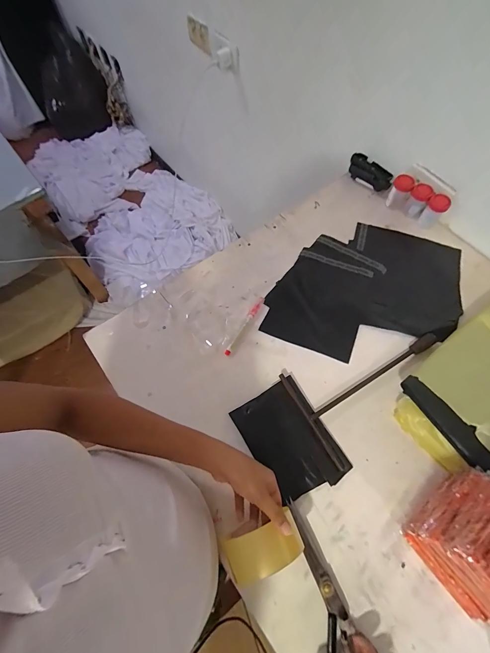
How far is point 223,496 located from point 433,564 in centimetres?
32.0

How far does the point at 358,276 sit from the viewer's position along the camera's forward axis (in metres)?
0.656

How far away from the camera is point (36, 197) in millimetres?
920

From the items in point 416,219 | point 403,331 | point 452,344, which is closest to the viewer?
point 452,344

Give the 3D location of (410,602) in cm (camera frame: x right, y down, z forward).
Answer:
(23.9, 39.7, 43.1)

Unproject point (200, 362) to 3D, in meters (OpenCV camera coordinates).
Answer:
(-0.084, 0.068, 0.567)

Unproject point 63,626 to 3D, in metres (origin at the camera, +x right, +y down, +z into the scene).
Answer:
(-0.102, 0.169, 0.168)

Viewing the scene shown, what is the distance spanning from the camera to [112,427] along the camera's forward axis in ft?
1.255

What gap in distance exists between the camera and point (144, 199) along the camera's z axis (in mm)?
1890

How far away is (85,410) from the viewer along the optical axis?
1.228 ft

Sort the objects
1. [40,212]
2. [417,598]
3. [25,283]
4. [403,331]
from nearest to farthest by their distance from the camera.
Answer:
[417,598] < [403,331] < [40,212] < [25,283]

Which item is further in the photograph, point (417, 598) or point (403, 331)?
point (403, 331)

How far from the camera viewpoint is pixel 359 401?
1.756ft

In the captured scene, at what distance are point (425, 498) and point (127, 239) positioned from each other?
1.542 meters

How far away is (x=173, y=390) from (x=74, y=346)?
1.222 metres

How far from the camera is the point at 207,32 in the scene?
977 mm

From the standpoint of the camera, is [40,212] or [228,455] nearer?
[228,455]

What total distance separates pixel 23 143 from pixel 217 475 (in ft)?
8.308

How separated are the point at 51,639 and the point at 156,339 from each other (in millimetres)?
452

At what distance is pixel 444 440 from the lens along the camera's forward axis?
19.14 inches

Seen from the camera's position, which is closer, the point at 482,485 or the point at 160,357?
the point at 482,485

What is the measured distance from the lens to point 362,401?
1.758 ft

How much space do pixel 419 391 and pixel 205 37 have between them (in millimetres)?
1251
